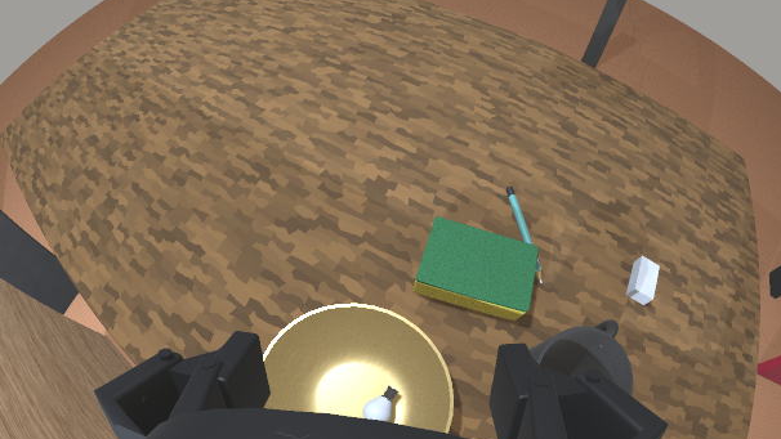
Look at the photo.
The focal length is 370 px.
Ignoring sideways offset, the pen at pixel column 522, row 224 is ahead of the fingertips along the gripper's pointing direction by 30.7 cm.
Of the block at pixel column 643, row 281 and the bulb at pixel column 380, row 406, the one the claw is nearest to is the bulb.
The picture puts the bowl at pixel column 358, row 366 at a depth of 31.5 cm.
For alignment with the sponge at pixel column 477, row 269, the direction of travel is right.
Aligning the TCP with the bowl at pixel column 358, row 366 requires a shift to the left.
